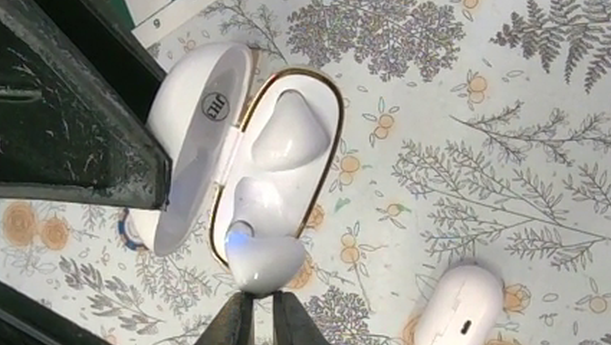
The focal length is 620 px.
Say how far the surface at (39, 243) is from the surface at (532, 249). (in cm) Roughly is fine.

39

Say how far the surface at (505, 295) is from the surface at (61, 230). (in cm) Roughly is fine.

35

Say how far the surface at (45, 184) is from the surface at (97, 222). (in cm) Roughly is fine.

37

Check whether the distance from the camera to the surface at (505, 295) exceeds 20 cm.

Yep

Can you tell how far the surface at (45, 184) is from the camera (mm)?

138

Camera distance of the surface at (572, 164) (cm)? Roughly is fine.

38

